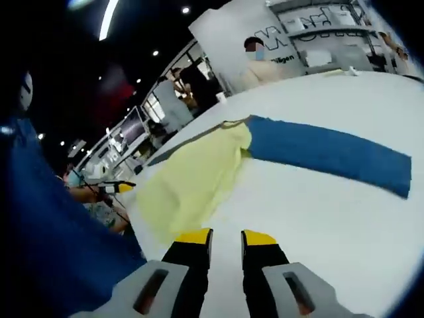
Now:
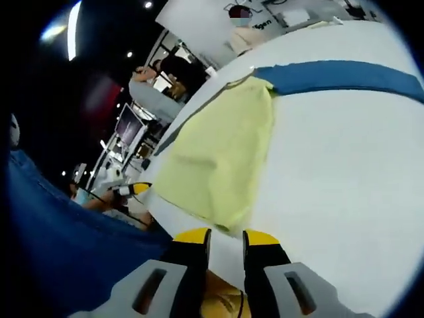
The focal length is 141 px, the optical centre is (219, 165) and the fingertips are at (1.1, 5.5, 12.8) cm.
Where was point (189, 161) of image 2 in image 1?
[166, 189]
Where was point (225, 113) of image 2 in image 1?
[206, 156]
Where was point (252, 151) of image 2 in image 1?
[203, 205]
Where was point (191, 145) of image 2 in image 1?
[173, 172]
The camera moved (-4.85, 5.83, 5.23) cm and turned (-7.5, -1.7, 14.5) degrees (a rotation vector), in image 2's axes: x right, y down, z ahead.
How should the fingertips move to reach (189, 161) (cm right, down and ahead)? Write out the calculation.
Match in image 1: (166, 189)
Lens distortion: too large to triangulate
Estimated depth ≈ 30.4 cm
Right of the camera = (x − centre x) × depth ÷ focal length = (189 − 219) × 30.4 ÷ 141 = -6.5 cm
Down from the camera = (y − centre y) × depth ÷ focal length = (161 − 165) × 30.4 ÷ 141 = -0.9 cm
From the fingertips = (right, down, depth) − fingertips = (-6.5, -0.9, 30.4) − (1.1, 5.5, 12.8) = (-7.6, -6.4, 17.6) cm
Would the fingertips close on that exact spot? no
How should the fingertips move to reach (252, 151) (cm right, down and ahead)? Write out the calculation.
Match in image 1: (203, 205)
Lens distortion: small
Without the rotation = (203, 205) rotated by (7.5, 1.7, -14.5) degrees = (215, 188)
Shift in x = 215 − 252 = -37 px
Pixels from centre = 215 − 219 = -4 px
Depth = (focal length × move right − pixels from centre × move ahead) ÷ shift = (141 × (-4.85) − (-4) × 5.23) ÷ (-37) = (-683.85 − (-20.92)) ÷ (-37) = -662.93 ÷ (-37) = 17.9 cm
Right of the camera ≈ 4.3 cm
Down from the camera ≈ -1.9 cm
From the fingertips = (right, down, depth) − fingertips = (4.3, -1.9, 17.9) − (1.1, 5.5, 12.8) = (3.2, -7.4, 5.1) cm
Would the fingertips close on that exact spot? no
